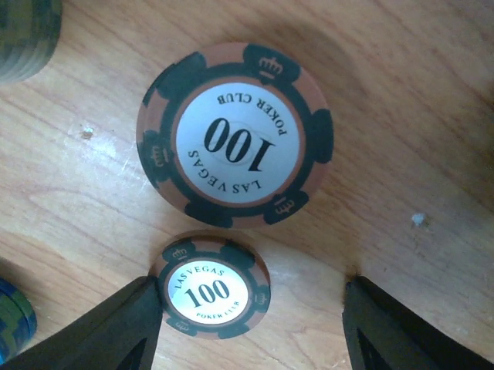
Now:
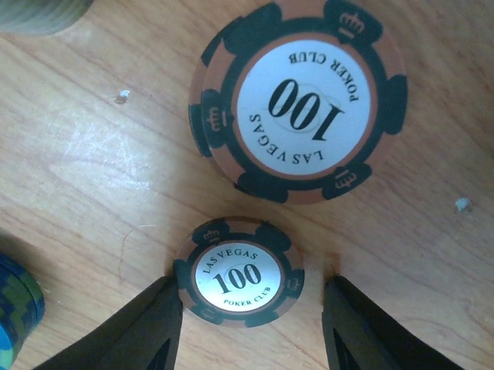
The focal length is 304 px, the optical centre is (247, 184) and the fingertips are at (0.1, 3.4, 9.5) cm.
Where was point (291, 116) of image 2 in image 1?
[226, 150]
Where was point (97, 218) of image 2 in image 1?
[76, 241]
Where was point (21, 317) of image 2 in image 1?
[13, 333]
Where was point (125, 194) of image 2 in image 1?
[99, 219]
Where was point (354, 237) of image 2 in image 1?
[316, 253]
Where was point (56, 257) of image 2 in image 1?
[43, 277]
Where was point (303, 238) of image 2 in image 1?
[267, 255]
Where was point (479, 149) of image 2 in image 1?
[429, 167]
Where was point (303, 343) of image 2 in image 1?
[279, 353]
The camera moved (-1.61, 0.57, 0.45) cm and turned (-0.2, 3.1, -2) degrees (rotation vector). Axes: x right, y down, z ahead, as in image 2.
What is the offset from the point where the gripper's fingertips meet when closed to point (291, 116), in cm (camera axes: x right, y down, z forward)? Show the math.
In image 1: (226, 150)
Lens distortion: small
Corrected for the turn = (226, 150) rotated by (0.2, -3.1, 2) degrees = (211, 148)
Shift in x = 211 - 291 = -80 px
Pixels from centre = 211 - 247 = -36 px
Depth = (focal length * move right - pixels from centre * move ahead) / shift = (304 * (-1.61) - (-36) * 0.45) / (-80) = (-489.44 - (-16.2)) / (-80) = -473.24 / (-80) = 5.9 cm
Right of the camera = (x - centre x) * depth / focal length = (291 - 247) * 5.9 / 304 = 0.9 cm
Down from the camera = (y - centre y) * depth / focal length = (116 - 184) * 5.9 / 304 = -1.3 cm
Offset = (right, down, depth) - fingertips = (0.9, -1.3, 5.9) - (0.1, 3.4, 9.5) = (0.8, -4.7, -3.6) cm
Between the fingers? no
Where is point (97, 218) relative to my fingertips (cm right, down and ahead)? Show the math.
In image 1: (76, 241)
Lens distortion: small
Corrected for the turn = (76, 241) rotated by (0.2, -3.1, 2) degrees = (52, 235)
Shift in x = 52 - 97 = -45 px
Pixels from centre = 52 - 247 = -195 px
Depth = (focal length * move right - pixels from centre * move ahead) / shift = (304 * (-1.61) - (-195) * 0.45) / (-45) = (-489.44 - (-87.75)) / (-45) = -401.69 / (-45) = 8.9 cm
Right of the camera = (x - centre x) * depth / focal length = (97 - 247) * 8.9 / 304 = -4.4 cm
Down from the camera = (y - centre y) * depth / focal length = (218 - 184) * 8.9 / 304 = 1.0 cm
Offset = (right, down, depth) - fingertips = (-4.4, 1.0, 8.9) - (0.1, 3.4, 9.5) = (-4.5, -2.4, -0.6) cm
Between the fingers? no
